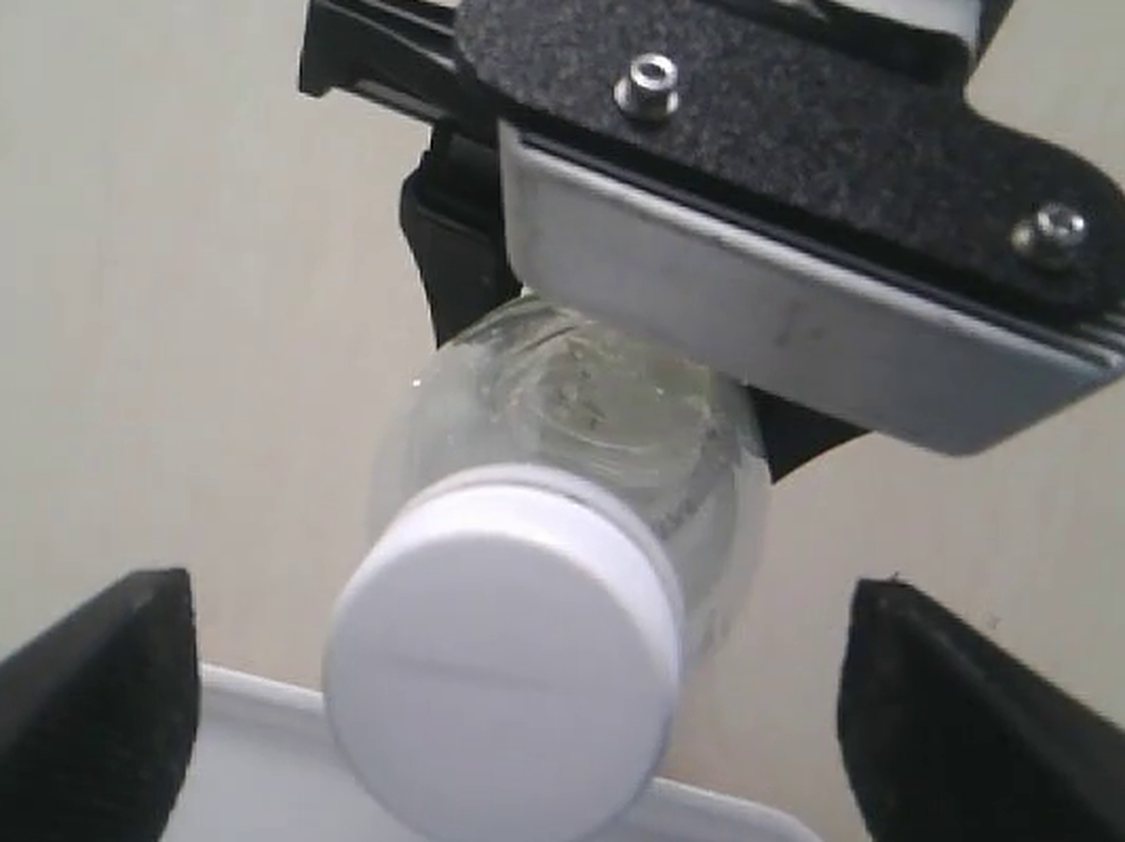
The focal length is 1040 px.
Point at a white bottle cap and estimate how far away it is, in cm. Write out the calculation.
Location: (503, 674)
Endpoints: (328, 652), (679, 663)
Apparent size = sqrt((679 - 328)^2 + (663 - 652)^2) = 351 px
Real size: about 4.0 cm
Depth = focal length * real size / apparent size = 1040 * 4.0 / 351 = 11.9 cm
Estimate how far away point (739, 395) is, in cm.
17.9
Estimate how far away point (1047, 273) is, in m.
0.112
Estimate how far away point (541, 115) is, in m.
0.117
